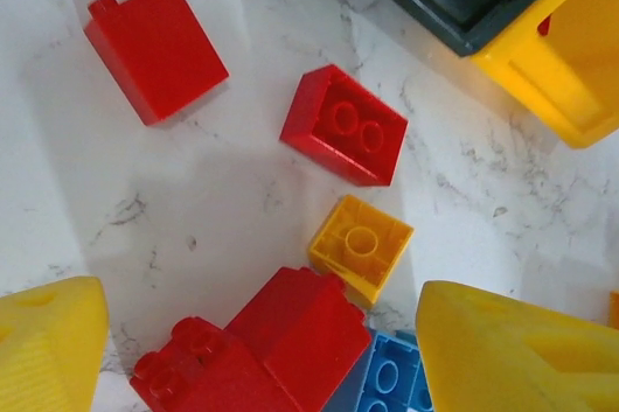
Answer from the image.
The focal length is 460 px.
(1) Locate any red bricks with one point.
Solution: (256, 368)
